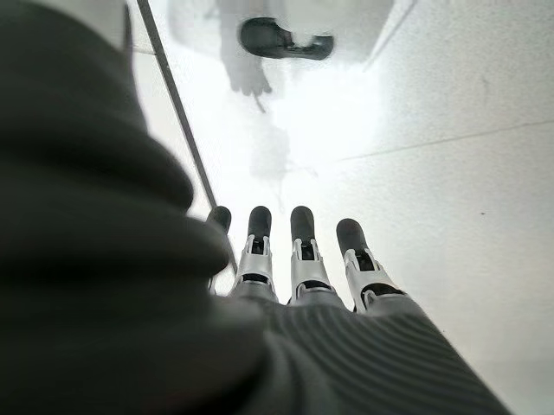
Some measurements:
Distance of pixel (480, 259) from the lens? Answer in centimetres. 65 cm
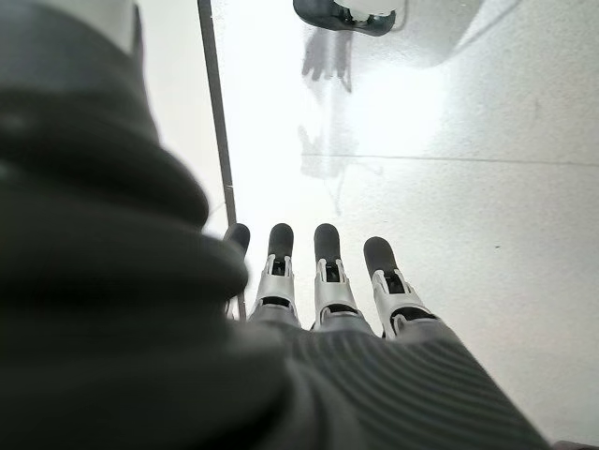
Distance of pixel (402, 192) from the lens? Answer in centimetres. 61 cm
